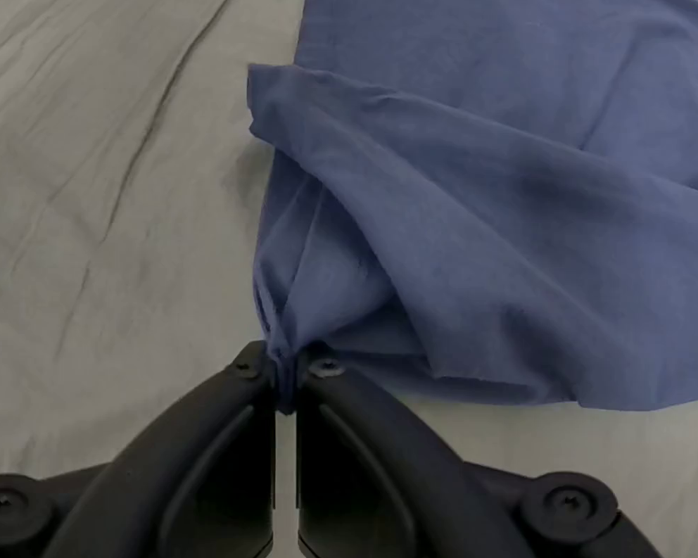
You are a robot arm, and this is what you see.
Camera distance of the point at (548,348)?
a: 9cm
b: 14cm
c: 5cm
b
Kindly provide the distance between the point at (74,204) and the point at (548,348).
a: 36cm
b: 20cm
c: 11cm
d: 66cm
b
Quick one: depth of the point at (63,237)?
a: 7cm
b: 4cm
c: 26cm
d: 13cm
d
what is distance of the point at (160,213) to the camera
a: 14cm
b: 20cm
a
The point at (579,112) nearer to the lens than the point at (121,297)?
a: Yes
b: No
b
